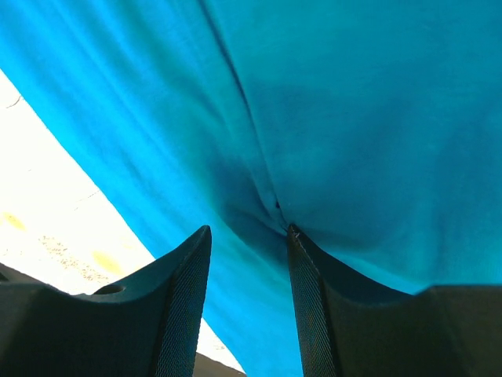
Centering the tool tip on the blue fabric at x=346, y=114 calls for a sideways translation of 34 mm right.
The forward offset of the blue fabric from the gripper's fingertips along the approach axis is 8 mm.
